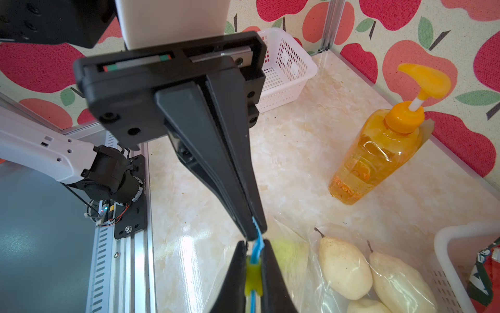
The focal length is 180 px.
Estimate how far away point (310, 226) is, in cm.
37.2
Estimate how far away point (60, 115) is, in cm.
54.9
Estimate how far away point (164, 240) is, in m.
0.388
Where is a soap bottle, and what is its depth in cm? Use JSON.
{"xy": [388, 141], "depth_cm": 23.9}
